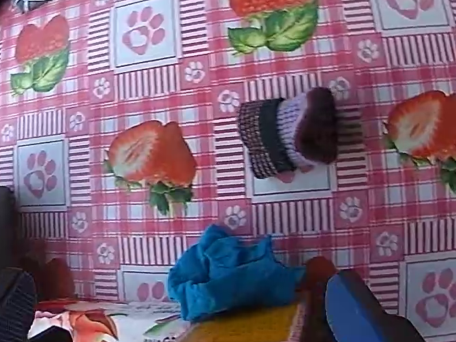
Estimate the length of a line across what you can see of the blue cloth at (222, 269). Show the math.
True size ~ 7.7 cm
Edges: (167, 280), (275, 259)
Apparent size = sqrt((275 - 167)**2 + (280 - 259)**2) = 110 px
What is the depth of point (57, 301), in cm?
35.8
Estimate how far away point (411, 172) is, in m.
0.29
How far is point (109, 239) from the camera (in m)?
0.38
